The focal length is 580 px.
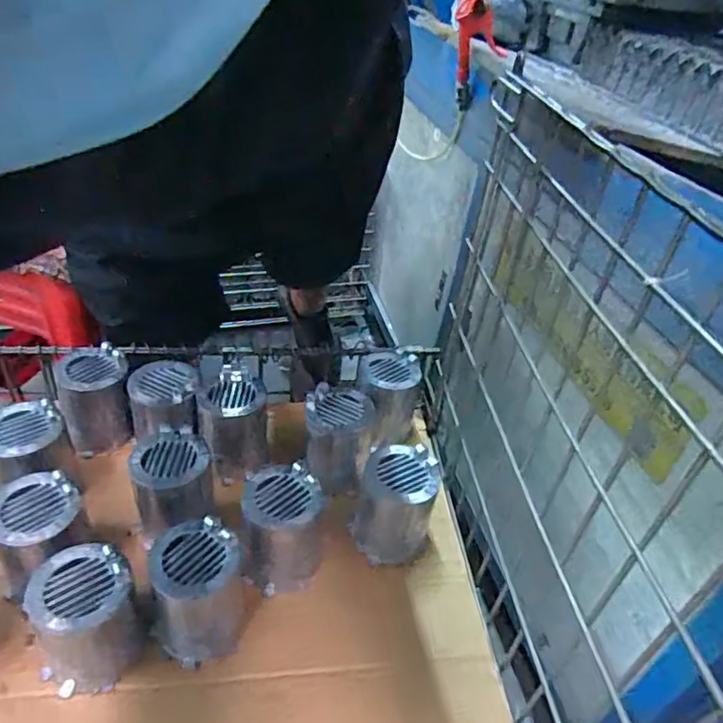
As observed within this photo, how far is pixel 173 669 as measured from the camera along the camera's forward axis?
1.933ft

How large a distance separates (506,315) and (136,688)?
1.741 ft

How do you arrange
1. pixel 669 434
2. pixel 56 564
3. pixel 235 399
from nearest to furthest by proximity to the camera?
1. pixel 56 564
2. pixel 669 434
3. pixel 235 399

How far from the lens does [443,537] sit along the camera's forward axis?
0.715 meters

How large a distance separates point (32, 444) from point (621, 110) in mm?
902

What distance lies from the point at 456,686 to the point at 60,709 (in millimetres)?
380

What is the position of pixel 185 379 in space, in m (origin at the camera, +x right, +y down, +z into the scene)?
(-0.228, 0.023, 0.747)

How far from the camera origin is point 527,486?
1.872 ft

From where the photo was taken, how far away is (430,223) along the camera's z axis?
1187mm

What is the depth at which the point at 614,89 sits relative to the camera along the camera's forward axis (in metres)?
0.862

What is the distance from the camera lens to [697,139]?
0.732 m

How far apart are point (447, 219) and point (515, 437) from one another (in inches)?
24.20

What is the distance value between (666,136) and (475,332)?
0.391 meters

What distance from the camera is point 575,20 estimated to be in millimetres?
959

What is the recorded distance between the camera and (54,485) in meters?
0.587

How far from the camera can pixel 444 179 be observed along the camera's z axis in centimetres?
110.6

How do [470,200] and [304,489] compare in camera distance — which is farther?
[470,200]

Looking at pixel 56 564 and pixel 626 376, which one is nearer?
pixel 56 564

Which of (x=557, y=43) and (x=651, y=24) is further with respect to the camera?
(x=557, y=43)

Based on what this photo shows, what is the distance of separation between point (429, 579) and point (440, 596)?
0.089ft

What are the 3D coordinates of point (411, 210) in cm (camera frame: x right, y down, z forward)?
(11.4, -34.3, 131.5)

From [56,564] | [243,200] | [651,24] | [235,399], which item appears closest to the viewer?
[56,564]

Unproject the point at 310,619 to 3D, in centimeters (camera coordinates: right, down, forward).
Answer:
(-6.2, 31.2, 69.8)
